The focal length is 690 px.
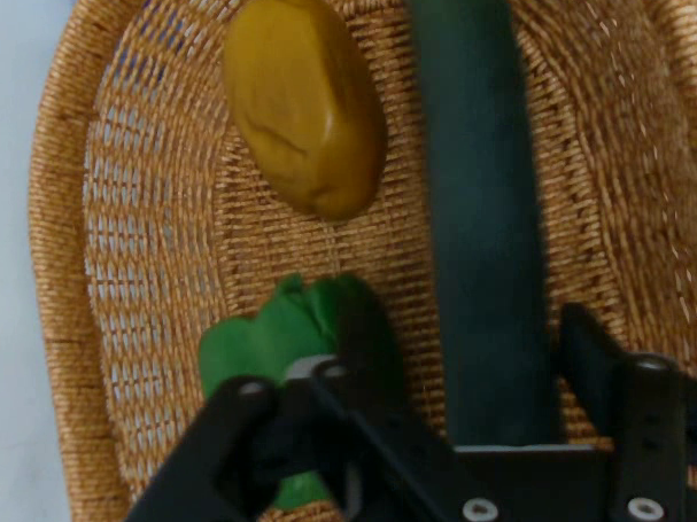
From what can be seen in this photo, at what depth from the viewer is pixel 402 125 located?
29.2cm

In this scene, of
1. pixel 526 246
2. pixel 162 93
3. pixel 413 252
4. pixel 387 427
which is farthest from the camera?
pixel 162 93

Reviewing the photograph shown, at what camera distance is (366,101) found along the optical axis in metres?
0.27

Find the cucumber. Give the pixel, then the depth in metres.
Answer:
[487,215], 0.181 metres

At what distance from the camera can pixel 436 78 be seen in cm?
19.7

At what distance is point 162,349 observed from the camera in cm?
32.7

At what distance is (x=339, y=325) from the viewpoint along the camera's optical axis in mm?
248

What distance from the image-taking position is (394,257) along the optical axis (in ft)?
0.96

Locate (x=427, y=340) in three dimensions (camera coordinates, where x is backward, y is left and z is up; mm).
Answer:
(-285, -33, -33)

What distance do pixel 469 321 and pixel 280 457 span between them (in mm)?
66

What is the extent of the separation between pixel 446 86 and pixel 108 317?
19.9cm

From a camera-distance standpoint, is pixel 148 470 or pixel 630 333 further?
pixel 148 470

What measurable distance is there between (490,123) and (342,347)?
0.10 meters

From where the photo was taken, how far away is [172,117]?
331 mm

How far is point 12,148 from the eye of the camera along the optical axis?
16.58 inches

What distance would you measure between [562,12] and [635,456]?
19.5cm

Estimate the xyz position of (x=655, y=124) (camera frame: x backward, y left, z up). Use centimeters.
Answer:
(-22.8, -10.0, 4.4)

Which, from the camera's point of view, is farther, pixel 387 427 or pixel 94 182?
pixel 94 182
